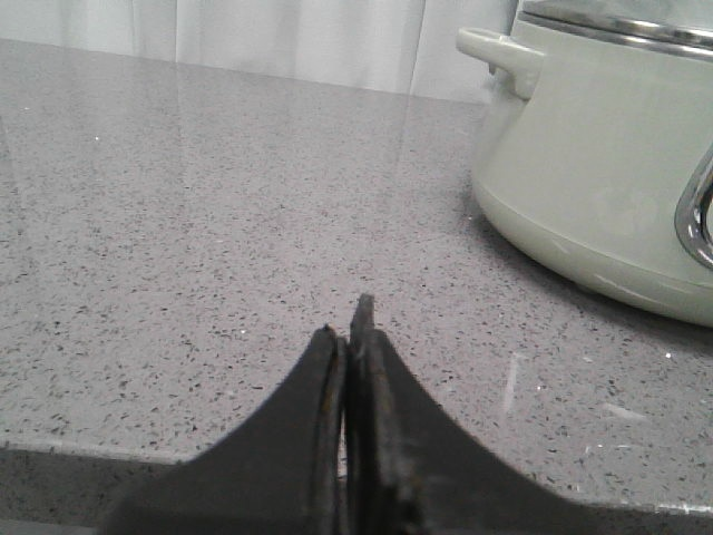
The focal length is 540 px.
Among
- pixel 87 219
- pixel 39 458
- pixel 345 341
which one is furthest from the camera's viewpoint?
pixel 87 219

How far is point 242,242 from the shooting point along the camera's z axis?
0.316 metres

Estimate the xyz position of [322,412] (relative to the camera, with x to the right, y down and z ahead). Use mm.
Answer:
(-6, 27, 87)

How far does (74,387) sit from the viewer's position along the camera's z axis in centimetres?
20.2

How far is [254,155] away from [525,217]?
0.791 feet

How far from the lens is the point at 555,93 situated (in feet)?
0.925

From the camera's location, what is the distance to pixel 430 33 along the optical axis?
0.721 metres

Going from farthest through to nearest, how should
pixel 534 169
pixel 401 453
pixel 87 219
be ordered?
1. pixel 87 219
2. pixel 534 169
3. pixel 401 453

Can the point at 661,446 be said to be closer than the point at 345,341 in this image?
No

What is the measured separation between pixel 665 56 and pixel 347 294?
0.590 feet

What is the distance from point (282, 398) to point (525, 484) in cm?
4.0

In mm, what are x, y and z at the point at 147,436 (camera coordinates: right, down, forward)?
(-71, 65, 186)

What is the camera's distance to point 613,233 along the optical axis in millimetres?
268

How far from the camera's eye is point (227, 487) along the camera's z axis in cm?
6.0

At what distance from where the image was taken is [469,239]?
0.357 meters

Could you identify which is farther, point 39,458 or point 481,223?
point 481,223

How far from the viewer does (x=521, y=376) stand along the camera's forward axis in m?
0.239

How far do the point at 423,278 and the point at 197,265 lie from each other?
122mm

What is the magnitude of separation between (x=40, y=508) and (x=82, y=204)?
0.202m

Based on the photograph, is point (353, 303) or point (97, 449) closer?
point (97, 449)

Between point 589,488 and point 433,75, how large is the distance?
640 millimetres

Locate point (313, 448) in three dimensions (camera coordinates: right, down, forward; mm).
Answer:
(-6, 27, 71)

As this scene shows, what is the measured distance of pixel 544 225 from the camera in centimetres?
29.4
